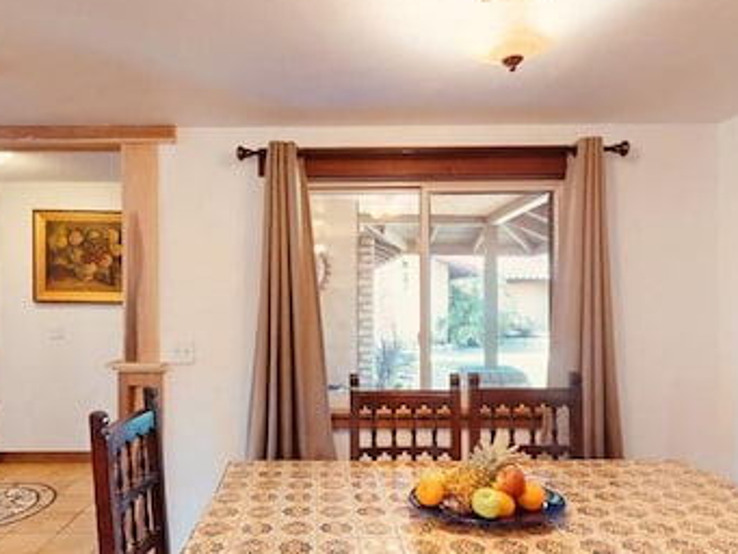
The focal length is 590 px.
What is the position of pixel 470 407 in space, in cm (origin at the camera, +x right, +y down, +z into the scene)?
(37, 49, 221)

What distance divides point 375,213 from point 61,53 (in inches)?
63.2

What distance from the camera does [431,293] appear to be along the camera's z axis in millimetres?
2980

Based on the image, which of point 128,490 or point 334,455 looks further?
point 334,455

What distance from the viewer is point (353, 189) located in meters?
2.89

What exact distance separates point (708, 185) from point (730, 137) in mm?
220

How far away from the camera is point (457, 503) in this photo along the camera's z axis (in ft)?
4.97

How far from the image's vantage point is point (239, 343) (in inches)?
107

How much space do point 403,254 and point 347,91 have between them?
0.96 m

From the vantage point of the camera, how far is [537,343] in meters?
3.05

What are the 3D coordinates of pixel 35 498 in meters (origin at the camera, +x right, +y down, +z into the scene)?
(-2.20, 1.46, 3.63)

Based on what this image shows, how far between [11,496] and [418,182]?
10.9ft

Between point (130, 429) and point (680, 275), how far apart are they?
2.53m

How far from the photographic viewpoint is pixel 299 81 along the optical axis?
219 cm

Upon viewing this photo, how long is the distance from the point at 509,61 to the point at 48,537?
3.24 metres

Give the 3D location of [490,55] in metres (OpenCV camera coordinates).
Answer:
(0.32, -0.60, 1.67)

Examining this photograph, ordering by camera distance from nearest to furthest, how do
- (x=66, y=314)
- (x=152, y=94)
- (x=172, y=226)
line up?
(x=152, y=94) < (x=172, y=226) < (x=66, y=314)

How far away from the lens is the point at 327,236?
9.90 ft

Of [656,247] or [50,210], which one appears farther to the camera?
[50,210]

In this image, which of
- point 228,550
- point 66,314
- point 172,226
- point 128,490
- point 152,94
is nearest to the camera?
point 228,550

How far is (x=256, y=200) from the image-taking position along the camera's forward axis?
2751 mm

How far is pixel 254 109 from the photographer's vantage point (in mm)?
2489

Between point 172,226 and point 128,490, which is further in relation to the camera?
point 172,226
